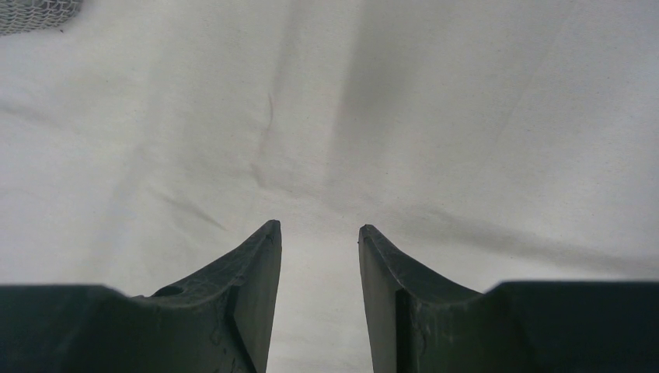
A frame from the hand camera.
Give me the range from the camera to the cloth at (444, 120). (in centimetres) 19.9 cm
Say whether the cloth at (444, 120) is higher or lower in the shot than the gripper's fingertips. higher
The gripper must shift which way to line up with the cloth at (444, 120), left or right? right
